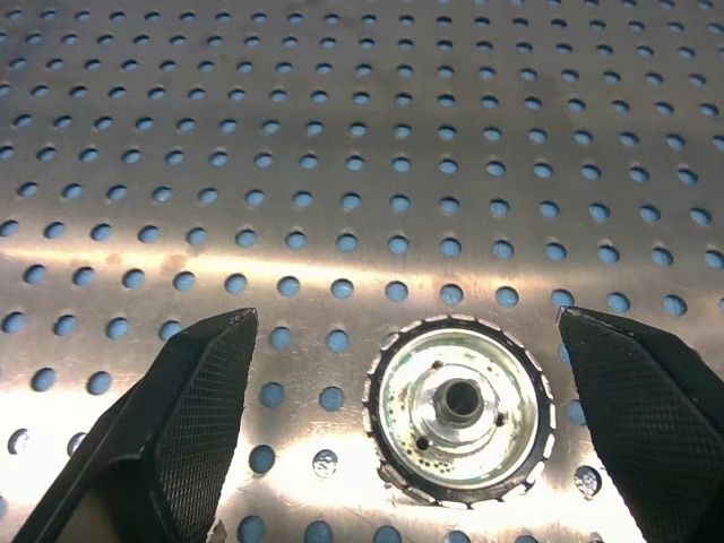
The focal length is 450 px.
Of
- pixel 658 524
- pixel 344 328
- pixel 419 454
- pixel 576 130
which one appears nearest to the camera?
pixel 658 524

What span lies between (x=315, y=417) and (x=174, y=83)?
17.0cm

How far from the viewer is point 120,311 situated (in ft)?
0.523

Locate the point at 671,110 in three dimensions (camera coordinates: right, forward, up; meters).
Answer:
(0.147, 0.204, 0.076)

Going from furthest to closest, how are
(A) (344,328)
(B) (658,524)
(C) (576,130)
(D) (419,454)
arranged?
(C) (576,130) → (A) (344,328) → (D) (419,454) → (B) (658,524)

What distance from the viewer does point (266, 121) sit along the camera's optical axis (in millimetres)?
199

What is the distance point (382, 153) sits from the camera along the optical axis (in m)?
0.190

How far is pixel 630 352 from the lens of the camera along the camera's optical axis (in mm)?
77

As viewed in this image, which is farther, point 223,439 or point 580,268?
point 580,268

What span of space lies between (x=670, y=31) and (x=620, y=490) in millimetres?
249

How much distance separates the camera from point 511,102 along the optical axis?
204mm

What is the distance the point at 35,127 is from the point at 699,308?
11.27 inches

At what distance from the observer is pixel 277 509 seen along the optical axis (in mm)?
133

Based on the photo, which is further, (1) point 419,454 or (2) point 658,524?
(1) point 419,454

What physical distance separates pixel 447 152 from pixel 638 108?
0.316 ft

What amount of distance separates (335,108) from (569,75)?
11.8cm

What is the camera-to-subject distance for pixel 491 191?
0.181m

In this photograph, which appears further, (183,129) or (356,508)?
(183,129)

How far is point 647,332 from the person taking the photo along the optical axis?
0.079 meters

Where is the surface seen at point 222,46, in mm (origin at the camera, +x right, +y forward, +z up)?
(-67, 221, 113)

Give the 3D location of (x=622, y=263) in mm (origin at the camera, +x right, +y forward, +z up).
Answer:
(102, 168, 4)

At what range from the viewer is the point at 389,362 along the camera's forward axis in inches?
5.41

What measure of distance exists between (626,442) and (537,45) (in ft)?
0.684
